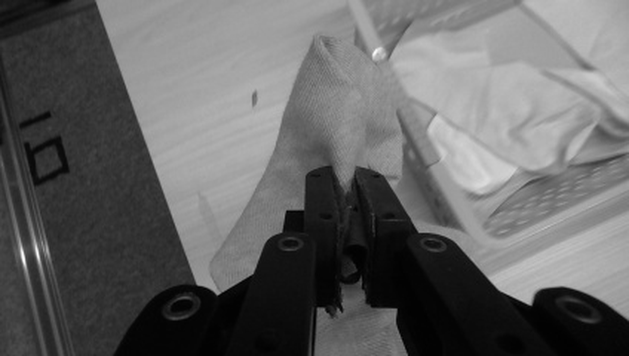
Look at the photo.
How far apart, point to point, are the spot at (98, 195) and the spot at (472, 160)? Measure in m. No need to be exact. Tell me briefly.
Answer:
1.04m
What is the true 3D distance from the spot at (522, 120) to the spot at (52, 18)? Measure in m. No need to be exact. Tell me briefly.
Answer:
1.41m or so.
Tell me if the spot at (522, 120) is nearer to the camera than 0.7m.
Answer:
yep
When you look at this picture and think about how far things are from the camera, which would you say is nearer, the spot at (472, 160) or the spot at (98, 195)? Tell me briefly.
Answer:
Going with the spot at (472, 160).
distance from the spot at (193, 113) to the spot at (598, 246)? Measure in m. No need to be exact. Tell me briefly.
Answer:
It comes to 0.39m.
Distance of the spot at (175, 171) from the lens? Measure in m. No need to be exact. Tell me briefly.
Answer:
That's 0.30m.
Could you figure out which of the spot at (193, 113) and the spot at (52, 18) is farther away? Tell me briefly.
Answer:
The spot at (52, 18) is more distant.
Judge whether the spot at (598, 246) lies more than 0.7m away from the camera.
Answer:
nope
